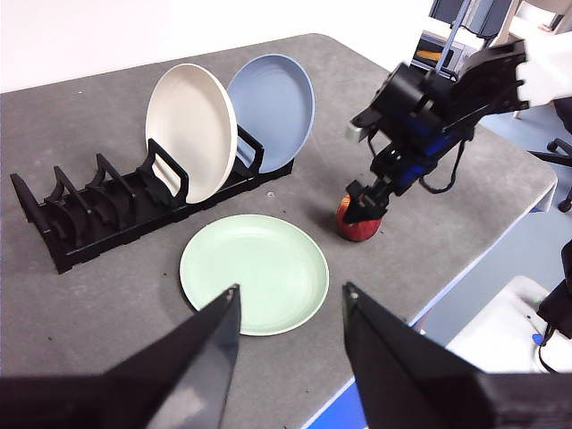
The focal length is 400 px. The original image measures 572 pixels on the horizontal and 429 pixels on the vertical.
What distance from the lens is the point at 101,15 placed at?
2.593 ft

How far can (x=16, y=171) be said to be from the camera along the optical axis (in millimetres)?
628

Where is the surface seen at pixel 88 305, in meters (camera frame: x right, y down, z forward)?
(-0.247, 0.109, 0.495)

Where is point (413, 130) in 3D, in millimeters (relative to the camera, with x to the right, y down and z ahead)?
(145, -101, 488)

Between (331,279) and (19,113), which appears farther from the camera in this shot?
(19,113)

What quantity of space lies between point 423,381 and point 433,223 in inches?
26.70

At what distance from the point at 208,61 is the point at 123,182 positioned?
1.782 ft

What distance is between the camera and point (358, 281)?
1.956 ft

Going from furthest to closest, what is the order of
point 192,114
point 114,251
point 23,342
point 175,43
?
point 175,43, point 192,114, point 114,251, point 23,342

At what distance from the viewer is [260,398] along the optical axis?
45.5cm

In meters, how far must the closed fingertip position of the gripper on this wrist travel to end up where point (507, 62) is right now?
0.396

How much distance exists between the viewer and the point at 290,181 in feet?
2.384

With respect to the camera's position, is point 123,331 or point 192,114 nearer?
point 123,331

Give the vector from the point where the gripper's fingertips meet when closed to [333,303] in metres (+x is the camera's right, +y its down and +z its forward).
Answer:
(0.057, 0.095, 0.428)

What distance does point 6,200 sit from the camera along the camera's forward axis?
582 mm

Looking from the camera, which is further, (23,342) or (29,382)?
(23,342)

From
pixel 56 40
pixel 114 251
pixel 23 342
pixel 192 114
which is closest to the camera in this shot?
pixel 23 342

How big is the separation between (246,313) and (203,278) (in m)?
0.077

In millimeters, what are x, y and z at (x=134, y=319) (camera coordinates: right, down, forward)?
(-191, 126, 493)

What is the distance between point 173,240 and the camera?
0.587 metres

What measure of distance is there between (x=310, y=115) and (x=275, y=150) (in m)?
0.086

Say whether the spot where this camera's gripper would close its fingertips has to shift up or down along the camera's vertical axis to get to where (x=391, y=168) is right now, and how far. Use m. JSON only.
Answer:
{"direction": "up", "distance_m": 0.089}

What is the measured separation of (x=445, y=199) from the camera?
76.9 centimetres

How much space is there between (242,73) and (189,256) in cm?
34.7

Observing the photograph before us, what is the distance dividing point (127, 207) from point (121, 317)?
172 millimetres

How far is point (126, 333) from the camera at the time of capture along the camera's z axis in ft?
1.572

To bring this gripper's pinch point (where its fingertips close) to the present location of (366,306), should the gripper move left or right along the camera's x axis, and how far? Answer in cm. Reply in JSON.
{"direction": "right", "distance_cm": 2.0}
